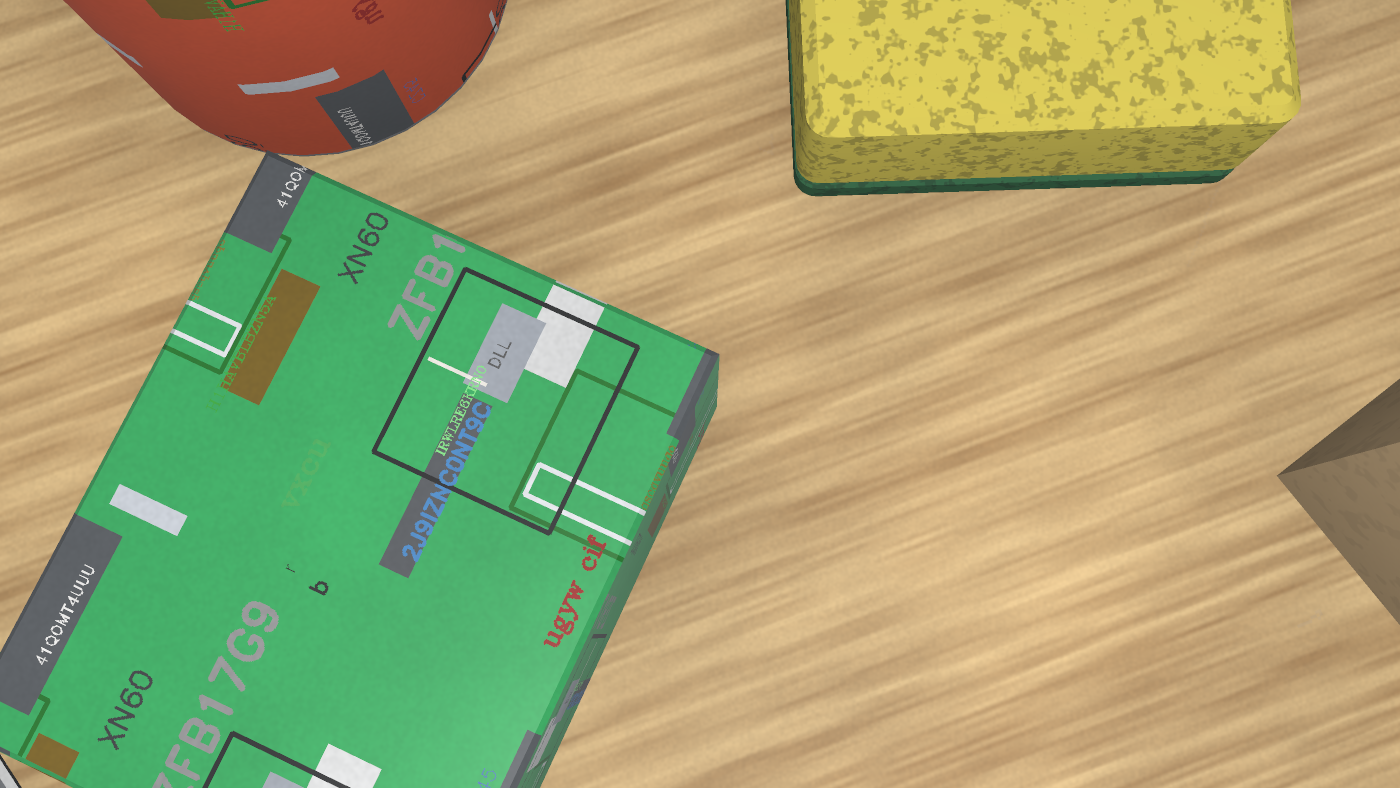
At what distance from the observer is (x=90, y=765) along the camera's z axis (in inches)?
6.91

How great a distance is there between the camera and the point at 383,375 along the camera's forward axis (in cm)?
18.3

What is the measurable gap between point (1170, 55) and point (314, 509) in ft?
0.44

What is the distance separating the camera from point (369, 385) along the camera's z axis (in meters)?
0.18

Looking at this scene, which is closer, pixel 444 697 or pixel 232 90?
pixel 444 697

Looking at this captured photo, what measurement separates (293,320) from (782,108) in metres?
0.09

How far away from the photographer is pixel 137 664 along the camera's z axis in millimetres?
177

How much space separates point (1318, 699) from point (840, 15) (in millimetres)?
128

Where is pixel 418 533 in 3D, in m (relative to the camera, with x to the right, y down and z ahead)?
(-0.036, 0.018, 0.180)

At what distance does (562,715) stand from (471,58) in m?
0.10

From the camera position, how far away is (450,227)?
0.23m

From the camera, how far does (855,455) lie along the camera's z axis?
0.23 meters

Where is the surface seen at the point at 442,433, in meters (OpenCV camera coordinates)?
(-0.033, 0.005, 0.182)

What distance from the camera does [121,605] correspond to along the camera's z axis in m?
0.18

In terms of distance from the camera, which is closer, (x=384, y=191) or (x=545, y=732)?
(x=545, y=732)

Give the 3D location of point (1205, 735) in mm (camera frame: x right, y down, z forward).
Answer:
(78, 53, 221)

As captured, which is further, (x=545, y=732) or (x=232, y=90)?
(x=232, y=90)

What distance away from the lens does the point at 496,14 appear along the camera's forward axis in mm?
231

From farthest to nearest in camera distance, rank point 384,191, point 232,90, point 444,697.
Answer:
point 384,191 → point 232,90 → point 444,697

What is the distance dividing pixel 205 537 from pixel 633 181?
92mm

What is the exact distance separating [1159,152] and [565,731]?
127 millimetres

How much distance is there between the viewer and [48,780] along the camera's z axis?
22.0 centimetres

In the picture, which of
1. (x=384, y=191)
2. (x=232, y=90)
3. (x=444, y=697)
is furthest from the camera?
(x=384, y=191)
